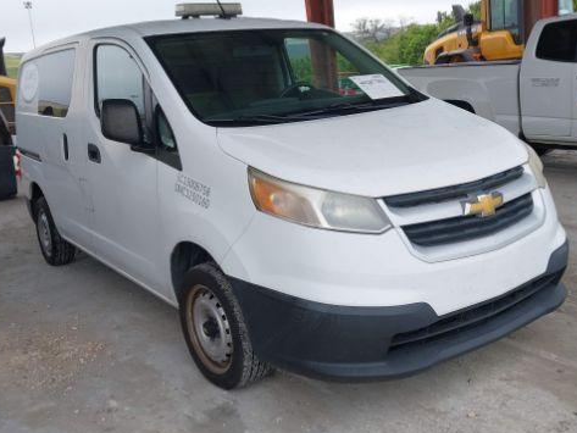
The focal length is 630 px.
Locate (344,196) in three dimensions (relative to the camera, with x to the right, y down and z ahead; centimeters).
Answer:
(22, -8, 245)

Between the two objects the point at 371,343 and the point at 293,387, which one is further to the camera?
the point at 293,387

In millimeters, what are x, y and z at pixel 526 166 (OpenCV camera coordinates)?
(1121, -237, 3018)

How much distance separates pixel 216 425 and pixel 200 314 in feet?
1.76

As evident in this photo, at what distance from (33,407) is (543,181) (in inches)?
107

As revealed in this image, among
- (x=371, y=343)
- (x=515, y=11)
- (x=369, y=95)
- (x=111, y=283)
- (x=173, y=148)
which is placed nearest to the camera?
(x=371, y=343)

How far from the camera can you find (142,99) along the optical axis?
3.32 m

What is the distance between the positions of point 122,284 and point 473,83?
5.48 meters

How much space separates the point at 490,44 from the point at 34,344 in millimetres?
12136

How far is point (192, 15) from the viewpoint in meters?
4.07

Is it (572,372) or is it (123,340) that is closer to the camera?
(572,372)

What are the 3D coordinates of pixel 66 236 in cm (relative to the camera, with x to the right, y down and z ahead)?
(-171, 15, 478)

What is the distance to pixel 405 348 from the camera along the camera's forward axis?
2548mm

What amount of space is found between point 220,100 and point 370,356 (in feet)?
4.92

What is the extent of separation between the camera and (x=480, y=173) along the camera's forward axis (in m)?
2.68

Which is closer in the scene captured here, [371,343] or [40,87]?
[371,343]

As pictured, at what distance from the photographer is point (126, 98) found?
3527 millimetres

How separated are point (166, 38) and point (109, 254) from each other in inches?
55.3

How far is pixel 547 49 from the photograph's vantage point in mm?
7493

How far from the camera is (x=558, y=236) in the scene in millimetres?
3009

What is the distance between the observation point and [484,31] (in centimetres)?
1415

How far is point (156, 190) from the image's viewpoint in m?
3.18

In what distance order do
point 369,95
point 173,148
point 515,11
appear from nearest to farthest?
point 173,148 → point 369,95 → point 515,11
